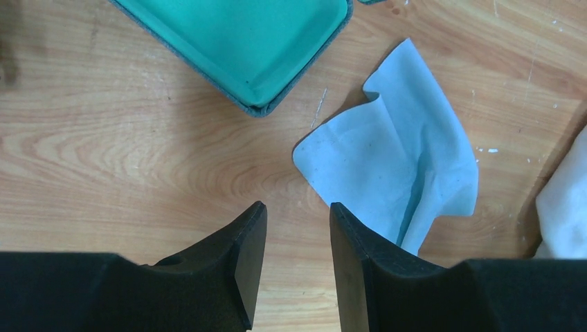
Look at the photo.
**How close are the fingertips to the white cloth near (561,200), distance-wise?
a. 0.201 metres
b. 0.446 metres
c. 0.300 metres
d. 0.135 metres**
a

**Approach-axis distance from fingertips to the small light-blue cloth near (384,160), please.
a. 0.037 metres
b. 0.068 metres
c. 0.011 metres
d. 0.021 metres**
a

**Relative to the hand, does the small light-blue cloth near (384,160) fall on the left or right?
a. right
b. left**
a

